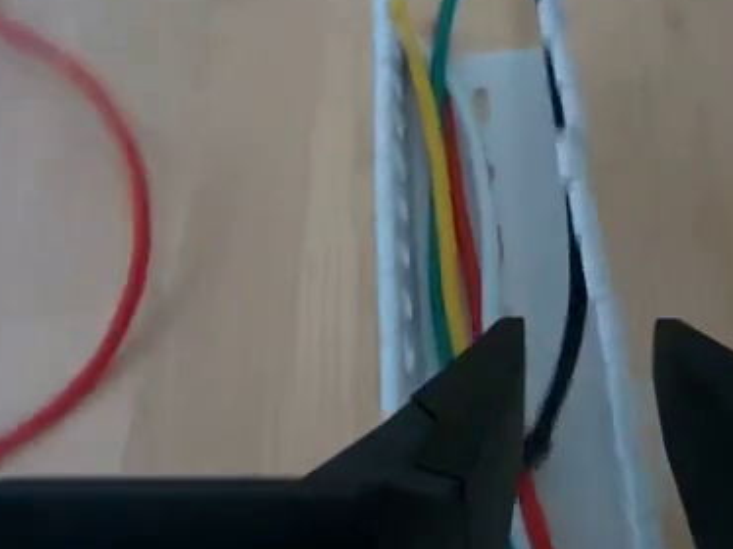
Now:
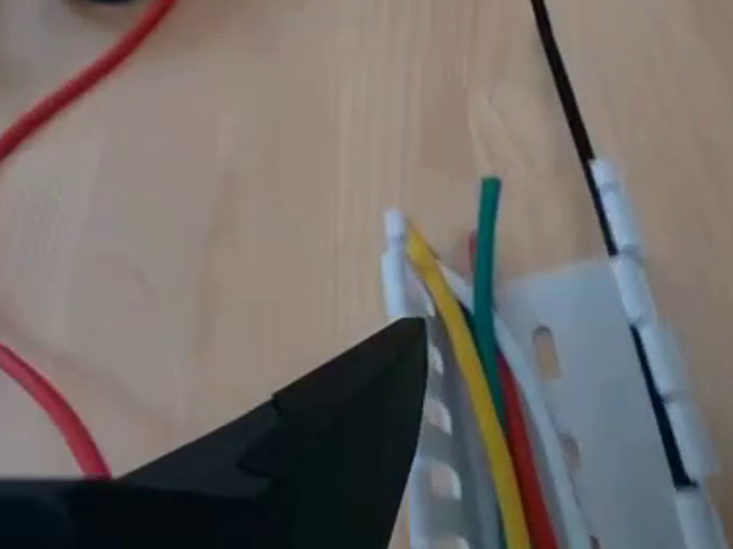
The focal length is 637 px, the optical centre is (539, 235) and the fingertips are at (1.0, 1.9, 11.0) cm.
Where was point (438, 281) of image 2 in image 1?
[408, 31]
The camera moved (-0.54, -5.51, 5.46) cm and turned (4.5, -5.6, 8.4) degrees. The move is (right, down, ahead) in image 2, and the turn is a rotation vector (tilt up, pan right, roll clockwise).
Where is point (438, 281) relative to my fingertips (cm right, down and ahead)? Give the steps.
In image 1: (408, 31)
Lens distortion: small
With the camera's turn undone = (408, 31) rotated by (-4.5, 5.6, -8.4) degrees = (450, 104)
Shift in y = 104 − 281 = -177 px
Pixels from centre = 104 − 235 = -131 px
Depth = (focal length × move down − pixels from centre × move ahead) / shift = (637 × (-5.51) − (-131) × 5.46) / (-177) = (-3509.87 − (-715.26)) / (-177) = -2794.61 / (-177) = 15.8 cm
Right of the camera = (x − centre x) × depth / focal length = (438 − 539) × 15.8 / 637 = -2.5 cm
Down from the camera = (y − centre y) × depth / focal length = (281 − 235) × 15.8 / 637 = 1.1 cm
Offset = (right, down, depth) − fingertips = (-2.5, 1.1, 15.8) − (1.0, 1.9, 11.0) = (-3.5, -0.8, 4.8) cm
Is that point where the fingertips would close? no
